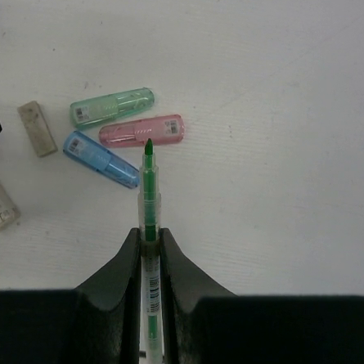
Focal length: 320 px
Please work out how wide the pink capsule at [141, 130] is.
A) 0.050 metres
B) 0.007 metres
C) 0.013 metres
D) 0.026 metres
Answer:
D
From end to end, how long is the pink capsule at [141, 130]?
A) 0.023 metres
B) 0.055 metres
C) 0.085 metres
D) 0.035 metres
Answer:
C
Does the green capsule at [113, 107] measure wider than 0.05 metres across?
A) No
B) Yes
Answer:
A
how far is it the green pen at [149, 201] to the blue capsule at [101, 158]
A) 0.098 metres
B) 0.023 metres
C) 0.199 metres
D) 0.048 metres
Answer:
C
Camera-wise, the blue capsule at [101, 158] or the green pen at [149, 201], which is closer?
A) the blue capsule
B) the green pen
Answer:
B
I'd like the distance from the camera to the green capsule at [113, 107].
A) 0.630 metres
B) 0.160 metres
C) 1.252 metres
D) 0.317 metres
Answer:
D
